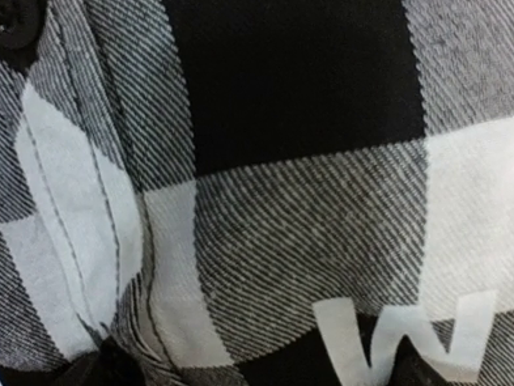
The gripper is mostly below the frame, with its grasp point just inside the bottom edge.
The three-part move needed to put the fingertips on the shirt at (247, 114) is 0 centimeters to the left, 6 centimeters up and 1 centimeter forward.
